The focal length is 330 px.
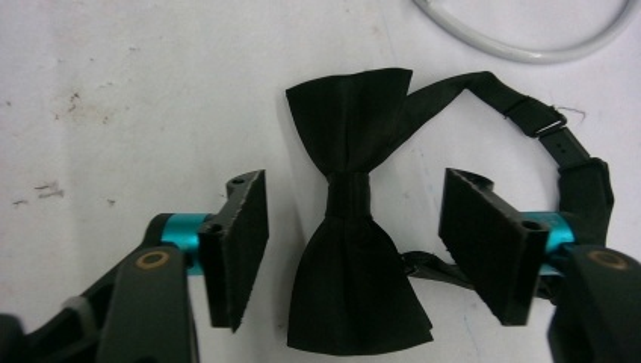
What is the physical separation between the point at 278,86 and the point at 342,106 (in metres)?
0.028

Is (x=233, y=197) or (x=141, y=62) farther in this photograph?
(x=141, y=62)

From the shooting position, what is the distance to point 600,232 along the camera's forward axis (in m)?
0.127

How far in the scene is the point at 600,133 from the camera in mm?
147

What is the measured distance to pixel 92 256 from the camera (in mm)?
113

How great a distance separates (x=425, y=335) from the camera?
10.4 centimetres

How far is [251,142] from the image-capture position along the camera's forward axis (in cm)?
12.6

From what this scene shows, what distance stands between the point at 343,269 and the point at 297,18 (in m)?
0.102

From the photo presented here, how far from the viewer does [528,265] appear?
0.068 m

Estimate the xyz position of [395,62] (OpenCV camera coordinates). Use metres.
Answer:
(0.032, -0.050, 0.139)

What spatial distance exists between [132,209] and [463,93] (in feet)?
0.458

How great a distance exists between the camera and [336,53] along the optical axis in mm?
136

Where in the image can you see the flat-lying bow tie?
(351, 227)

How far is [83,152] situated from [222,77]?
0.057 m

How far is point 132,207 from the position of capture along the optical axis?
11.7 cm

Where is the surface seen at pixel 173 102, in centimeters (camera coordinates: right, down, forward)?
(-5.6, -3.0, 12.5)

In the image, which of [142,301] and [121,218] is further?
[121,218]

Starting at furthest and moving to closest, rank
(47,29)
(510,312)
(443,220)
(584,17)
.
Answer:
(584,17) > (47,29) > (443,220) > (510,312)
